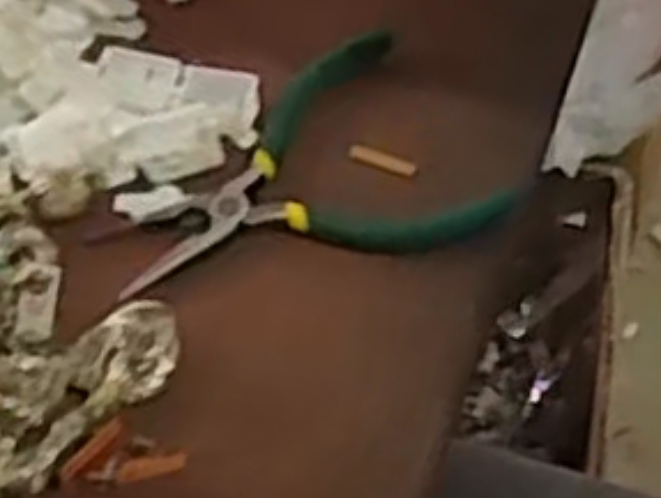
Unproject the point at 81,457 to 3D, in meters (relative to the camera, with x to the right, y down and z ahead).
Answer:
(-0.070, 0.059, 0.397)

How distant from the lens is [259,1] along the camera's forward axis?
1.697 ft

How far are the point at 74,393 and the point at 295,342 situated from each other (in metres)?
0.067

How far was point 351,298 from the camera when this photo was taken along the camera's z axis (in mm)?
434

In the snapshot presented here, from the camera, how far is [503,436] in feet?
3.447

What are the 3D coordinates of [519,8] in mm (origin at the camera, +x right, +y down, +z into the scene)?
(66, -84, 501)

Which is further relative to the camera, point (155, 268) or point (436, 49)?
point (436, 49)

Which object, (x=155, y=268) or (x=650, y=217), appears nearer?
(x=155, y=268)

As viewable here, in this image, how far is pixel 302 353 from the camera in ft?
1.387

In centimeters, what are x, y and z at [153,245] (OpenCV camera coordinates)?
(-5.6, -0.1, 44.7)

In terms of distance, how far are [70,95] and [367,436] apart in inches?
6.24

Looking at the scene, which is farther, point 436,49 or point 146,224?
point 436,49

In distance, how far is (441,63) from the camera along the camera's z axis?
0.497 meters

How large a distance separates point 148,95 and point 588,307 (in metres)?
0.580

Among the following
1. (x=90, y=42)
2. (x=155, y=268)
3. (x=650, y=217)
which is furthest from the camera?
(x=650, y=217)

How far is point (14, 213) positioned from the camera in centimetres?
44.8

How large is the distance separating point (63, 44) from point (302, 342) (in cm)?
14.6

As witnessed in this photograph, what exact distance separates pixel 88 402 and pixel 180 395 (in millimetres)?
29

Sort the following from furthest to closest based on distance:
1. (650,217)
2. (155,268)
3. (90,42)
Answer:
(650,217)
(90,42)
(155,268)

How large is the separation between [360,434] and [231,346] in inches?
1.90

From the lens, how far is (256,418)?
411 millimetres

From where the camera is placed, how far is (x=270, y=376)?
1.372ft

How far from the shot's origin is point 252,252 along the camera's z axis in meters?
0.442
